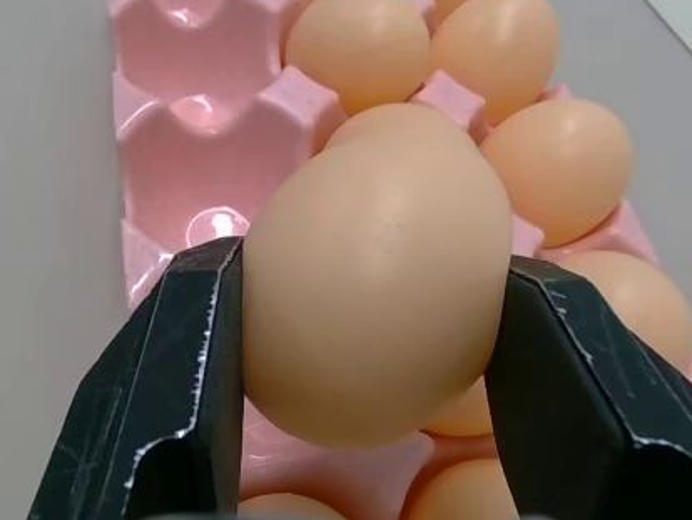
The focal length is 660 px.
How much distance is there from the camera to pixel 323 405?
0.085 m

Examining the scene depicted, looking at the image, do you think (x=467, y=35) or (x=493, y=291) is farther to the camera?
(x=467, y=35)

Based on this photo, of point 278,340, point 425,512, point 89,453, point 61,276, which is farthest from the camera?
point 61,276

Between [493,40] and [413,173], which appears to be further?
[493,40]

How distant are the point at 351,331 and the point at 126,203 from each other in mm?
93

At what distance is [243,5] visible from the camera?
19.1 centimetres

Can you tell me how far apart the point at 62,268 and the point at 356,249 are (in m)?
0.113

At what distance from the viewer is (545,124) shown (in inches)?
7.08

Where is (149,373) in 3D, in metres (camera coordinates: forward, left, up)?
(0.066, 0.020, -0.011)

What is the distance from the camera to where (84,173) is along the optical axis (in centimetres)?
18.4

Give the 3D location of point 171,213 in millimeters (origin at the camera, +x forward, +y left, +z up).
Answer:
(167, 45, 12)

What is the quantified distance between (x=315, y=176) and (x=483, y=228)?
0.024m

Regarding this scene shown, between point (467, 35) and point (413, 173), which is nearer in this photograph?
point (413, 173)

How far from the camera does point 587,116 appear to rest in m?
0.180

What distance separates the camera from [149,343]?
70mm

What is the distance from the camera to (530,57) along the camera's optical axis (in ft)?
0.651

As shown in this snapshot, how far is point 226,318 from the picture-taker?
8.1cm

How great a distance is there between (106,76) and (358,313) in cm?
15.9

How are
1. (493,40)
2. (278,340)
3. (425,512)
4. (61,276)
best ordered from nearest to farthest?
(278,340), (425,512), (61,276), (493,40)

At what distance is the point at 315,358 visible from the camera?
0.083 m

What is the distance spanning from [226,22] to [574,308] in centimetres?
15.2

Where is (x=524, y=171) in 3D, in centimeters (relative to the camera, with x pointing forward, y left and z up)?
(17.7, -4.7, 2.4)

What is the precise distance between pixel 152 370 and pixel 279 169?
0.363ft
